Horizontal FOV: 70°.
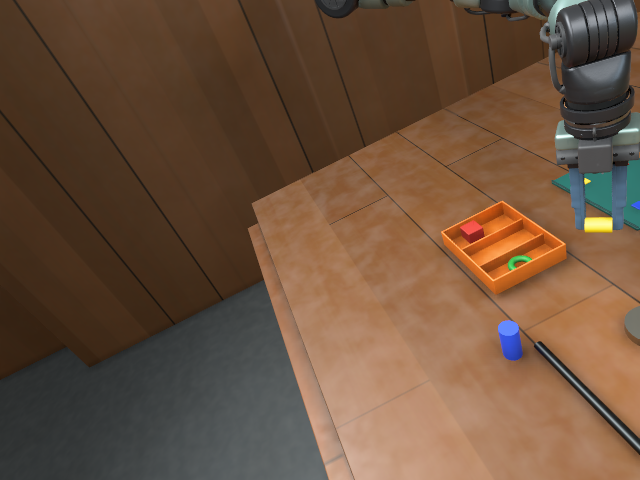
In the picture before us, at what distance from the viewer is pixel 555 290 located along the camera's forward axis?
0.640m

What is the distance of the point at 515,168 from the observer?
0.888 metres

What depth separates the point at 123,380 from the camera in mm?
2193

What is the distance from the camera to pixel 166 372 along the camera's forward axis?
212.7cm

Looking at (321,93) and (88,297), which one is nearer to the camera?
(321,93)

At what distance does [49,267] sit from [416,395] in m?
1.971

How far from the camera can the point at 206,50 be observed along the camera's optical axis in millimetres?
1790

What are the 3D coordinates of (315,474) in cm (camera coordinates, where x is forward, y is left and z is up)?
(149.3, 1.5, -76.6)

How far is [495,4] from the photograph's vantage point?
0.688 metres

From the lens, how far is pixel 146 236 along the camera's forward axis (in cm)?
210.0

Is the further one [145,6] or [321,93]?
[321,93]

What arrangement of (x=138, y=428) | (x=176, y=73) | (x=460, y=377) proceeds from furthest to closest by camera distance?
(x=138, y=428) → (x=176, y=73) → (x=460, y=377)

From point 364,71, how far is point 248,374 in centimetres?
140.3

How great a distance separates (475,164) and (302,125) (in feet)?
4.025

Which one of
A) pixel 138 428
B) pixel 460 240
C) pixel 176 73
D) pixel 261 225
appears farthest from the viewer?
pixel 138 428

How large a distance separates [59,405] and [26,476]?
1.128ft

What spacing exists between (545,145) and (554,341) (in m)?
0.481

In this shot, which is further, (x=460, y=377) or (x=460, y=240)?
(x=460, y=240)

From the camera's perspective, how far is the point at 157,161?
1947 mm

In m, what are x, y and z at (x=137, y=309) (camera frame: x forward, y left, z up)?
(2.276, 0.909, -0.346)

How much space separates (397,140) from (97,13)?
1.233m

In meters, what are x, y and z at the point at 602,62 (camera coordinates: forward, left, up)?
(0.459, -0.283, 0.178)

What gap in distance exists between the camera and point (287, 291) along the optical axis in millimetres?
850
